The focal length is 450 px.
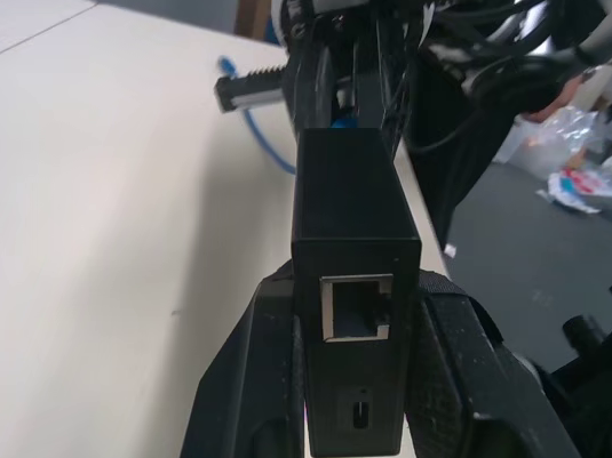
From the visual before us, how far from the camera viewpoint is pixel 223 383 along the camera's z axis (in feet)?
0.205

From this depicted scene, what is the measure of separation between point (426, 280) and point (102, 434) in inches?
5.89

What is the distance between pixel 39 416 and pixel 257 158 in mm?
237

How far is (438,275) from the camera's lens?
84 millimetres

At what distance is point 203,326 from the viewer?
220 millimetres

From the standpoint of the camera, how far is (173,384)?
0.192m

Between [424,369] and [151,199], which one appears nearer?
[424,369]

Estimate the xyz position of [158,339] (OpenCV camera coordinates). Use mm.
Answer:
(-68, 51, 207)

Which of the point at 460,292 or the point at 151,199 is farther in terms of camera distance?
the point at 151,199

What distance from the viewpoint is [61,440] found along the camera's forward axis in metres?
0.164

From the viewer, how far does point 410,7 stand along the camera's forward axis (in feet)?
0.538

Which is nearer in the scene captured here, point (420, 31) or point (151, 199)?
point (420, 31)

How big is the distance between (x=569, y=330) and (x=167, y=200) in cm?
54.9

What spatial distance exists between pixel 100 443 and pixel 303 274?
0.142 metres

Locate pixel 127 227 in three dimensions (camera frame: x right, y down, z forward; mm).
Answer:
(-103, -1, 261)

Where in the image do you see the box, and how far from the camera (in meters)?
[355, 273], 0.072 meters

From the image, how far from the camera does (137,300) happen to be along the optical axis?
222mm

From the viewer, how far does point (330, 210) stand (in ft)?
0.255
